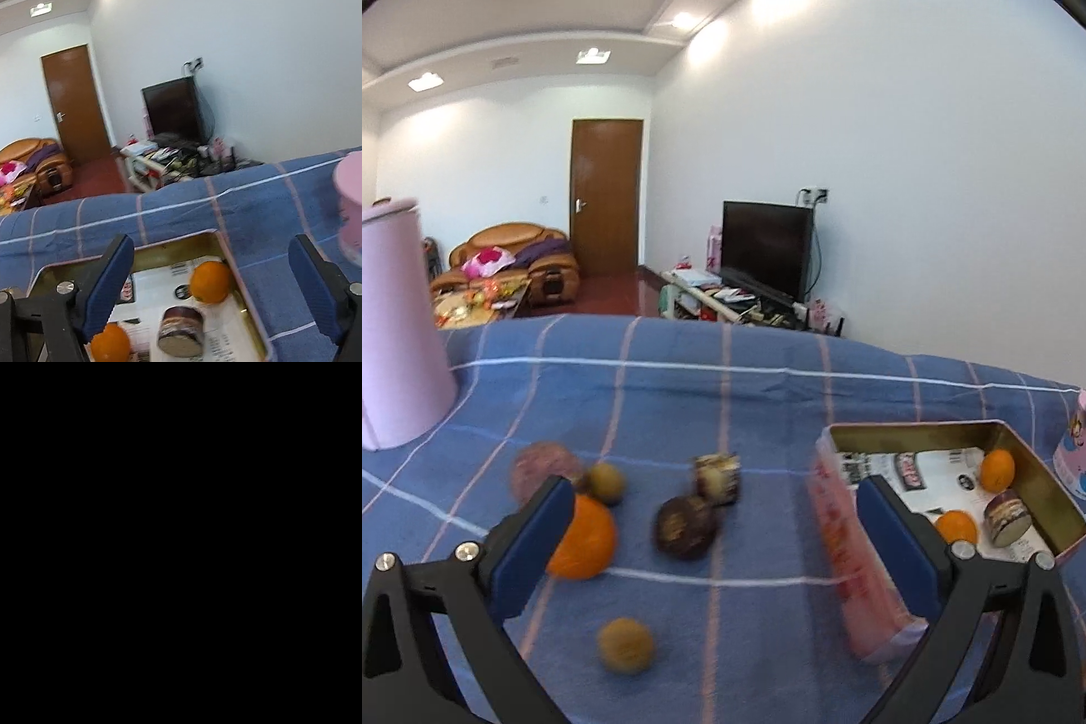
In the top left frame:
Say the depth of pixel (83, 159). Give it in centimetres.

418.6 cm

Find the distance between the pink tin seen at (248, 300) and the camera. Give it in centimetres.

14.3 cm

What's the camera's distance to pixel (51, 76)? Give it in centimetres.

359.2 cm

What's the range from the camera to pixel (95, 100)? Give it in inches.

161.2 in

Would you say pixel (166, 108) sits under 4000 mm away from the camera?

yes

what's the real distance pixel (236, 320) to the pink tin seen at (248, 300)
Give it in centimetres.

5.2 cm

